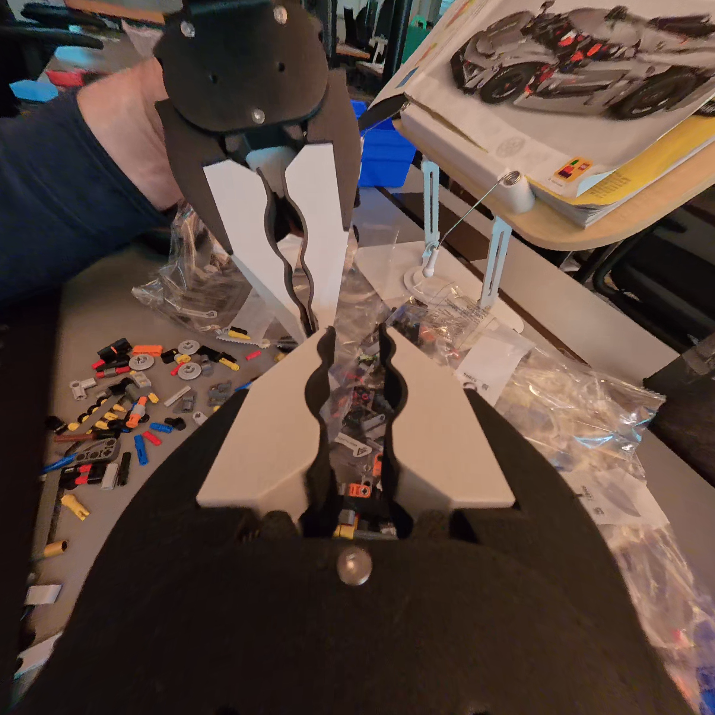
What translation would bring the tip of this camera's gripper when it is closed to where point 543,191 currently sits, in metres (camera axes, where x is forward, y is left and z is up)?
(0.056, -0.129, 0.100)

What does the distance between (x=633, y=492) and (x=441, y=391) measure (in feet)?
0.778

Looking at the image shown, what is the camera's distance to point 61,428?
223 millimetres

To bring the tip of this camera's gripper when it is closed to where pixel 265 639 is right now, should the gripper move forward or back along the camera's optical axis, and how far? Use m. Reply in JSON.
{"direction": "back", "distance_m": 0.111}

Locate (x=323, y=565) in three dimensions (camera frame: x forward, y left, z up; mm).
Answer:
(49, 6, -34)

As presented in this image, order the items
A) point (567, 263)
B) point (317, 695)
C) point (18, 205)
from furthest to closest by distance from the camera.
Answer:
point (567, 263), point (18, 205), point (317, 695)

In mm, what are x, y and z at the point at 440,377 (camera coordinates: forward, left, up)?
(99, -27, -7)

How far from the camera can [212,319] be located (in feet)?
1.046

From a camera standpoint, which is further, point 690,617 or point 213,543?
point 690,617

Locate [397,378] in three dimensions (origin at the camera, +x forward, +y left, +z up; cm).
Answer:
(10.0, -1.3, -0.7)

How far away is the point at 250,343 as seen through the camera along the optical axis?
1.008ft

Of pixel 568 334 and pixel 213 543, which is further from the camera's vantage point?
pixel 568 334

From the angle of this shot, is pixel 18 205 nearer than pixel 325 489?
No

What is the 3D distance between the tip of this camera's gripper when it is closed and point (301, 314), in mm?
30

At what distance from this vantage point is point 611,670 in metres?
0.039

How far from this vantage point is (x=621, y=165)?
0.546ft

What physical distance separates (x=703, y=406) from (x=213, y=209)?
16.82 inches

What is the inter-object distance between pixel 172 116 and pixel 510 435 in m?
0.189

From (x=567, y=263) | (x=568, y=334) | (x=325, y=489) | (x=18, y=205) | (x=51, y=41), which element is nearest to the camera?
(x=325, y=489)

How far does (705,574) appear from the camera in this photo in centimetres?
22.9

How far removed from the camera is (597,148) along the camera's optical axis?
195 mm

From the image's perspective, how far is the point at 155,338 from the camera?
294 mm

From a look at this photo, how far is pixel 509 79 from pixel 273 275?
27.5 cm

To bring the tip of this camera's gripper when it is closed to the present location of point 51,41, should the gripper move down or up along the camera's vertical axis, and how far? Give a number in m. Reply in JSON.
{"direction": "up", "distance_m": 0.823}

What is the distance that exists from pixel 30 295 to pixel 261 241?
27.2 centimetres

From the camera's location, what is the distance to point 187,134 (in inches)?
5.43

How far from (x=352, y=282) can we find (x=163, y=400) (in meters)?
0.253
